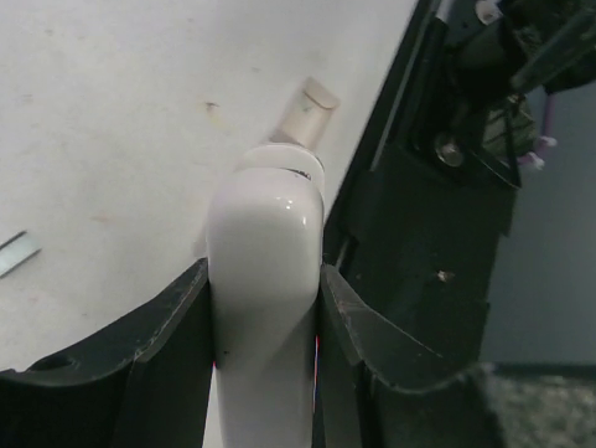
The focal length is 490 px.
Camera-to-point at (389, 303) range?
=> About 35.3 centimetres from the camera.
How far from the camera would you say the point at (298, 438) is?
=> The camera is 14.2 centimetres from the point at (298, 438).
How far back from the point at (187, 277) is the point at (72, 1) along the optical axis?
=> Roughly 15.5 centimetres farther from the camera.
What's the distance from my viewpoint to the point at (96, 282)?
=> About 25.8 centimetres from the camera.
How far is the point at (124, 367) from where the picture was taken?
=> 7.0 centimetres or so.
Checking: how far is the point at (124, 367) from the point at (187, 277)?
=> That's roughly 5.6 centimetres.
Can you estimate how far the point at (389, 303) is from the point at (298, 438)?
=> I'd say 22.1 centimetres.
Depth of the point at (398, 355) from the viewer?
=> Depth: 8.0 centimetres.
